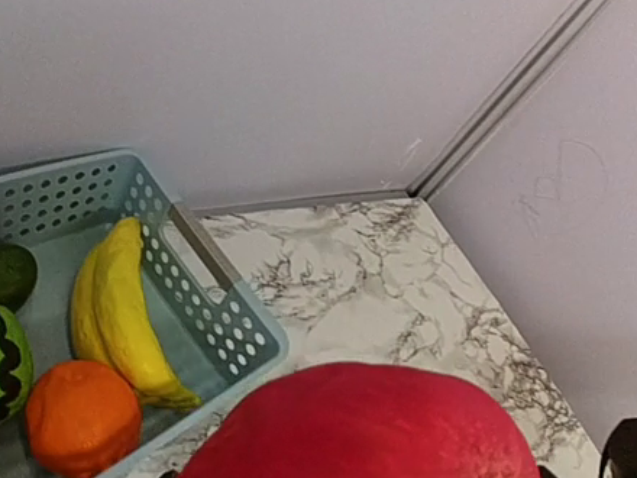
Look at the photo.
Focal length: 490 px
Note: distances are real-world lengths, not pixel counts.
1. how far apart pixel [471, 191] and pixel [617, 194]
23.2 cm
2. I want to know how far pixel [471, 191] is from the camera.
73.8 cm
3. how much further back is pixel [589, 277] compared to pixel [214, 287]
22.6 cm
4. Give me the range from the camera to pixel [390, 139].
61.9 cm
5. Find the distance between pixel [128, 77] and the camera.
32.8 cm
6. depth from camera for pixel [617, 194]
57.7 cm
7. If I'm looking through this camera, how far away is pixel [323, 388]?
7.7 cm
